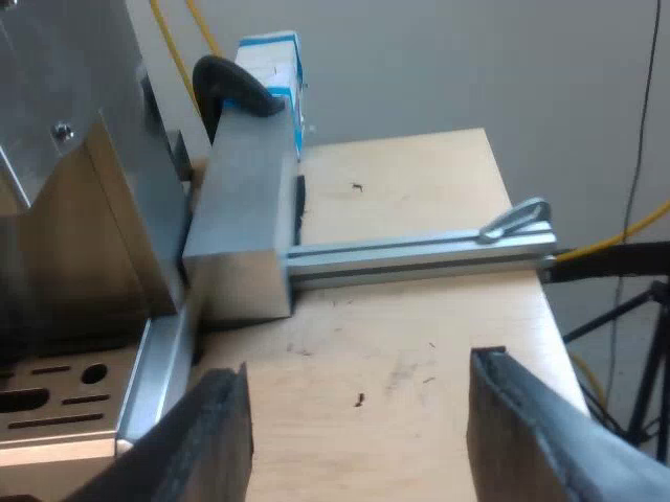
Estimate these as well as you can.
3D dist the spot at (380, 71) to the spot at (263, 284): 89 cm.
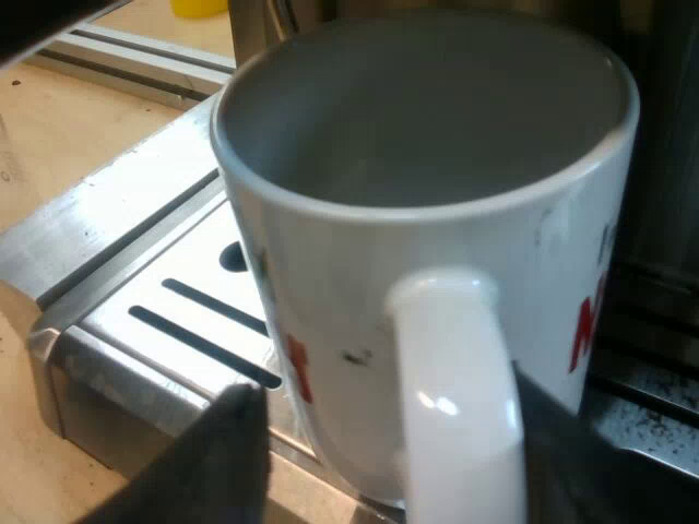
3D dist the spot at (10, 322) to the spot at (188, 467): 24 cm.
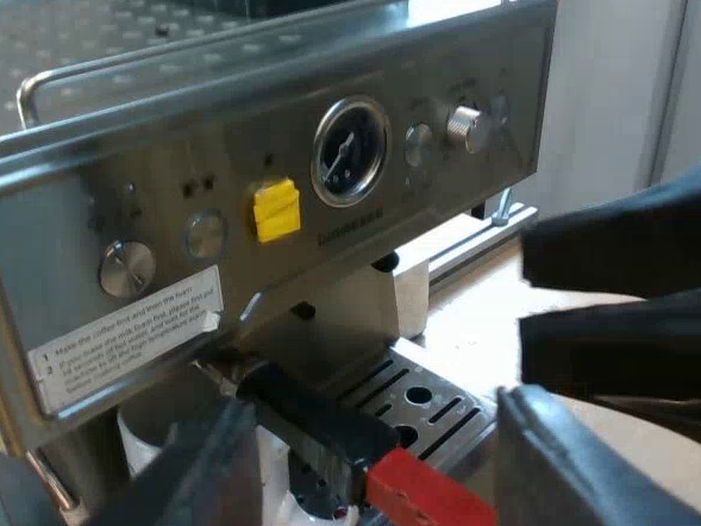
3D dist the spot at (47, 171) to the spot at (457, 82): 19 cm.
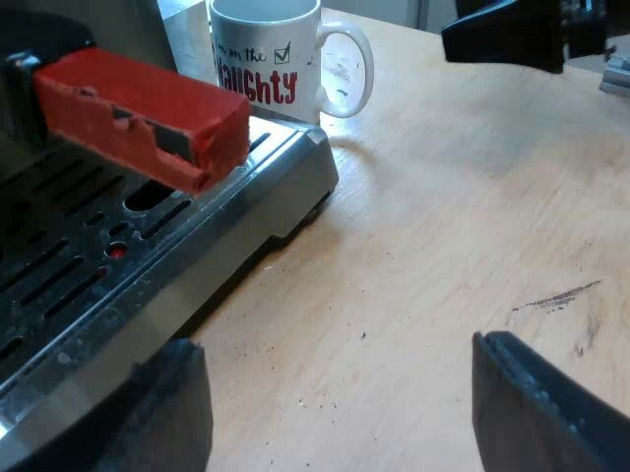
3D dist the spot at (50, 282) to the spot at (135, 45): 18 cm.
